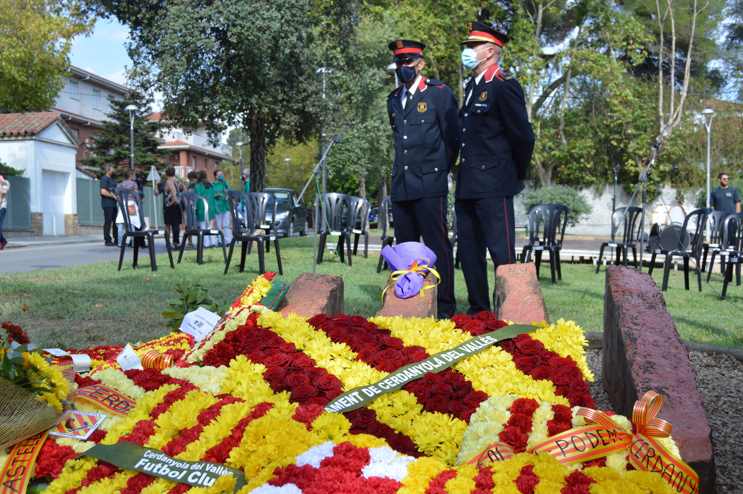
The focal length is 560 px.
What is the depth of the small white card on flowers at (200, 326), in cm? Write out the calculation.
Edge pixels: (215, 313), (195, 341)
True size ≈ 17.1 cm
Size in the image = √((215 - 195)² + (341 - 313)²) = 34 px
Distance from the camera = focal length × true size / size in the image = 560 × 17.1 / 34 = 281.6 cm
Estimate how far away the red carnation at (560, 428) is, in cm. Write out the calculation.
Edge pixels: (547, 429), (570, 421)
True size ≈ 6.6 cm
Size in the image = √((570 - 547)² + (429 - 421)²) = 24 px
Distance from the camera = focal length × true size / size in the image = 560 × 6.6 / 24 = 154.0 cm
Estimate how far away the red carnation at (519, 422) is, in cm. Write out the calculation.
Edge pixels: (509, 418), (532, 426)
True size ≈ 6.8 cm
Size in the image = √((532 - 509)² + (426 - 418)²) = 24 px
Distance from the camera = focal length × true size / size in the image = 560 × 6.8 / 24 = 158.7 cm
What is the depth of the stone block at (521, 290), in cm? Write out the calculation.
Edge pixels: (523, 263), (523, 323)
True size ≈ 30.4 cm
Size in the image = 323 - 263 = 60 px
Distance from the camera = focal length × true size / size in the image = 560 × 30.4 / 60 = 283.7 cm
